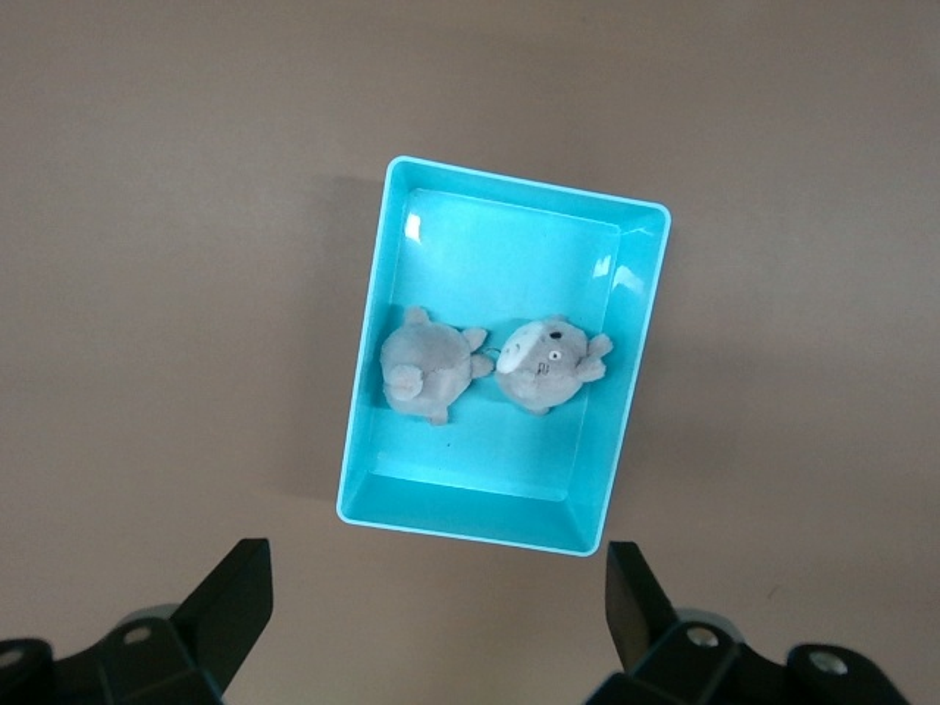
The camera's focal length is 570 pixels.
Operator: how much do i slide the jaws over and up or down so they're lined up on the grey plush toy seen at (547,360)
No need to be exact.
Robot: 8 cm right / 3 cm up.
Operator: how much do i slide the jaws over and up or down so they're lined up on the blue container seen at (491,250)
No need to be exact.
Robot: 3 cm right / 14 cm up.
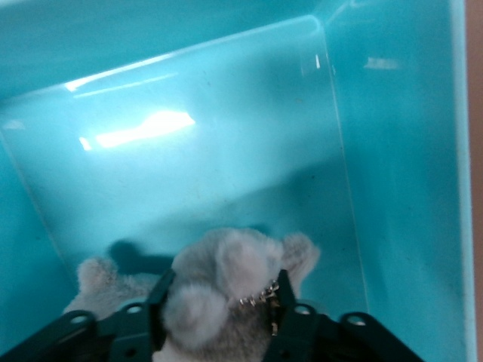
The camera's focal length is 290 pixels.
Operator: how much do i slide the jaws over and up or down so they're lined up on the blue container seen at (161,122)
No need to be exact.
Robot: 4 cm left / 10 cm up.
